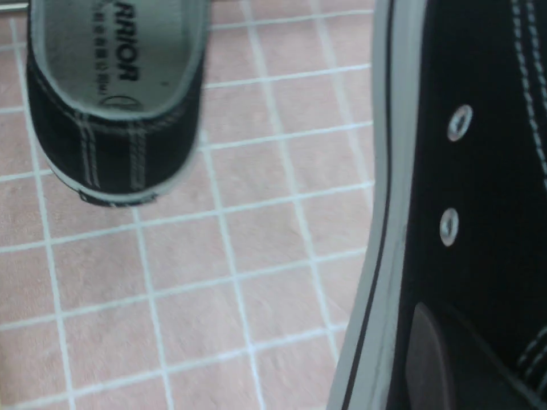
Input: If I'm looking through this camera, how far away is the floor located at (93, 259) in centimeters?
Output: 28.2
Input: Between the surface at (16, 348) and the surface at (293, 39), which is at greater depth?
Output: surface at (293, 39)
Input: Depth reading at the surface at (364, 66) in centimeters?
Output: 35.5
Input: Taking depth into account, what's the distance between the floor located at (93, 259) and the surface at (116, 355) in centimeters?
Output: 5.4
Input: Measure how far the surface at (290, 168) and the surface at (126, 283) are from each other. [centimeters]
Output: 12.1
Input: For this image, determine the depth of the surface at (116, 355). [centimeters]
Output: 27.2
